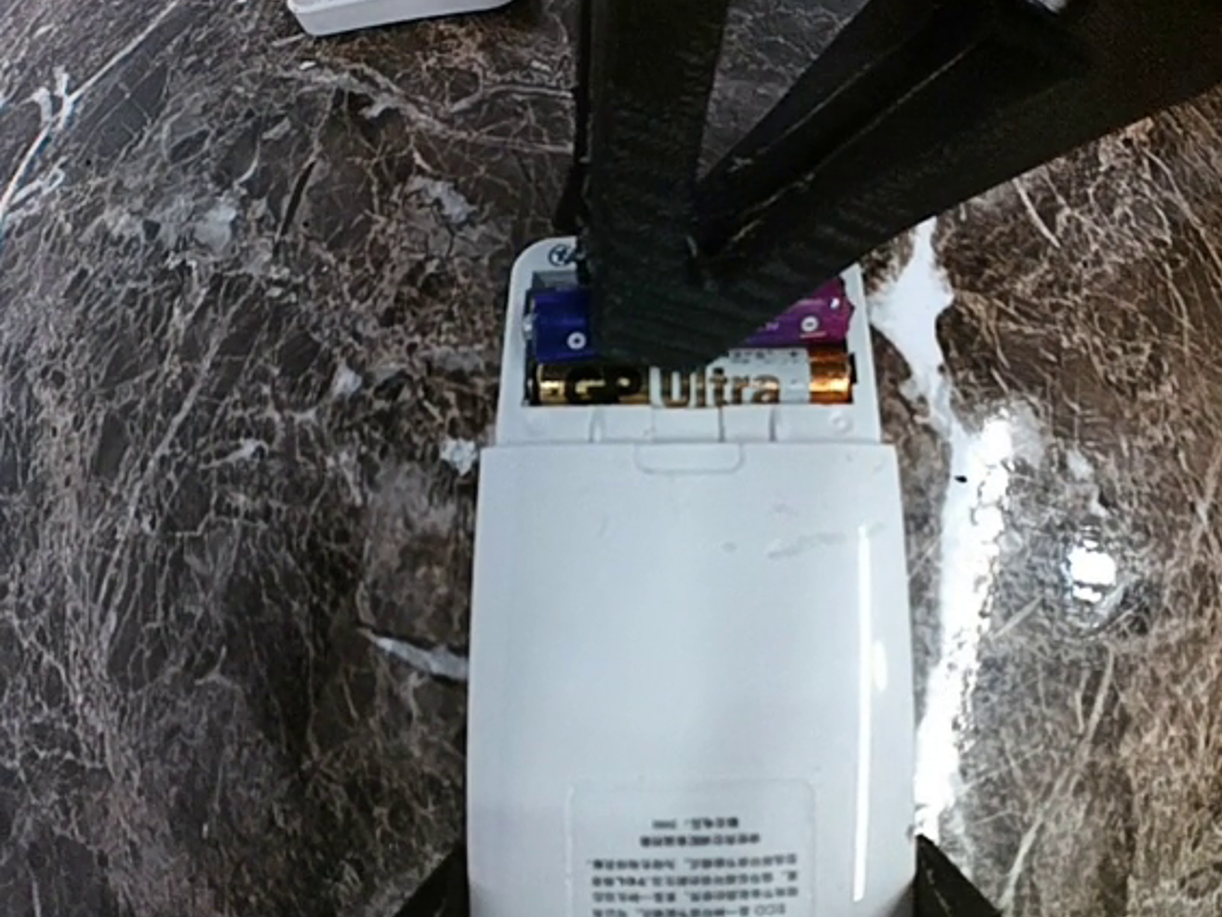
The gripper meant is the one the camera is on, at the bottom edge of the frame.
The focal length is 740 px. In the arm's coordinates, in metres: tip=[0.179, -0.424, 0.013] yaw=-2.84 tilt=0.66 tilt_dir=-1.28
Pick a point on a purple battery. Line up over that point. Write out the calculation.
Purple battery: at (818, 319)
Where the gripper would land: (691, 882)
Offset right in the image ≈ 0.018 m
Offset up in the image ≈ 0.077 m
Image right, in the arm's axes = (cos(yaw), sin(yaw)) = (cos(-2.84), sin(-2.84)) = (-0.955, -0.297)
Image up, in the arm's axes = (-sin(yaw), cos(yaw)) = (0.297, -0.955)
Move = offset right × image right + offset up × image up = 0.018 × (-0.955, -0.297) + 0.077 × (0.297, -0.955) = (0.006, -0.079) m
Target = tip + move = (0.179, -0.424) + (0.006, -0.079) = (0.185, -0.503) m
Length of the move = √(0.006² + (-0.079)²) = 0.079 m
Lined up before the move (within 0.02 m)? 0.079 ≥ 0.02, so no
